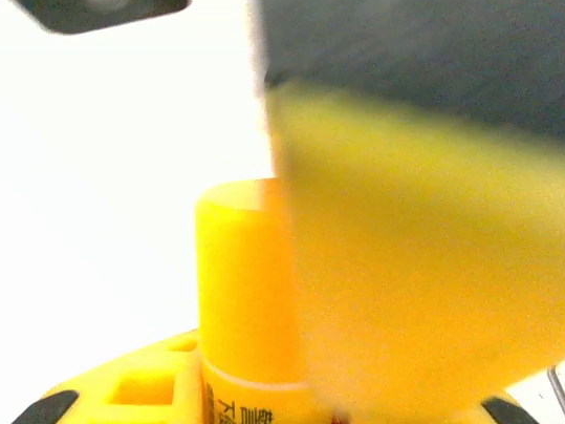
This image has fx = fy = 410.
sensor-to-pixel (239,160) distance: 32.8 centimeters
distance between pixel (48,410) and pixel (201,23): 40.5 centimeters
depth to pixel (59,210): 30.3 centimeters
range to pixel (245,24): 40.1 centimeters
